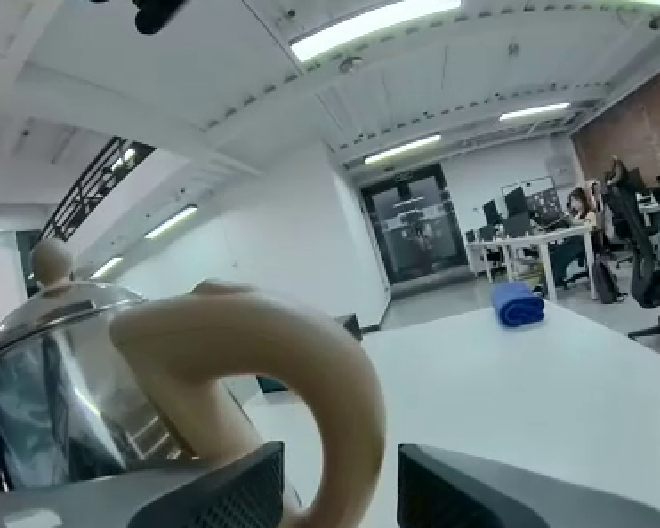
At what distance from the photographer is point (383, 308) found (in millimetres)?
4094

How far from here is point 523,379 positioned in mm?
229

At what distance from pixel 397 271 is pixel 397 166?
6.334 feet

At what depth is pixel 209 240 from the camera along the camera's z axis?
430.7cm

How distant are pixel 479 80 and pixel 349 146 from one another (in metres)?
2.123

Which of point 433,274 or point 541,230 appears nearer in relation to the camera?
point 541,230

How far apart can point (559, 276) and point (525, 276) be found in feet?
1.371

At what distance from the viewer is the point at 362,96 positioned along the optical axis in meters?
3.091

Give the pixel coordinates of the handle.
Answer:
[313, 386]

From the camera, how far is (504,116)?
3.434 m

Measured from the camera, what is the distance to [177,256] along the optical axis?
4.503m

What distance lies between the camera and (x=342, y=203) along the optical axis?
3.673 meters

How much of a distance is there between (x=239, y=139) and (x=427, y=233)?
134.19 inches

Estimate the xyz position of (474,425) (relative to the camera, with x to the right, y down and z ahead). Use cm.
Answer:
(12.8, 13.9, 19.0)

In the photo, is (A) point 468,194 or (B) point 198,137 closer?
(B) point 198,137

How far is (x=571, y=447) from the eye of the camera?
0.390ft

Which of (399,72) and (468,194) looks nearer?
(399,72)

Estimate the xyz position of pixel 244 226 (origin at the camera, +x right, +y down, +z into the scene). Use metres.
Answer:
(-1.296, -0.588, 4.103)
